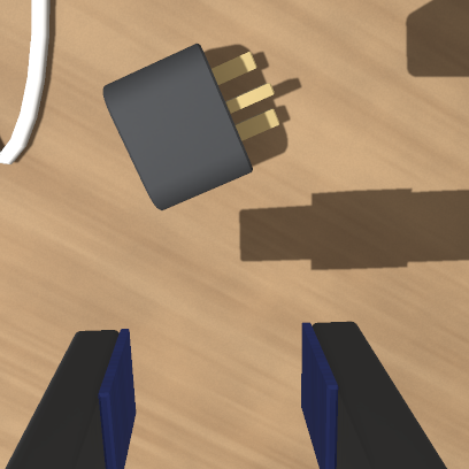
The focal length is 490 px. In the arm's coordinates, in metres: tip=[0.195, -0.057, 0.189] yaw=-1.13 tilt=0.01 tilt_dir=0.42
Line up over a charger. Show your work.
Charger: pixel (185, 123)
Going straight down, the gripper lands at: (211, 240)
Gap right in the picture: about -0.007 m
Gap up in the picture: about 0.052 m
Picture right, in the arm's axes = (cos(yaw), sin(yaw)) = (cos(-1.13), sin(-1.13)) = (0.427, -0.904)
Picture up, in the arm's axes = (-sin(yaw), cos(yaw)) = (0.904, 0.427)
Move = gap right * picture right + gap up * picture up = -0.007 * (0.427, -0.904) + 0.052 * (0.904, 0.427) = (0.044, 0.029) m
Target = tip + move = (0.195, -0.057) + (0.044, 0.029) = (0.239, -0.028) m
Length of the move = sqrt(0.044^2 + 0.029^2) = 0.053 m
Lined up before moving (within 0.02 m)? 0.053 >= 0.02, so no
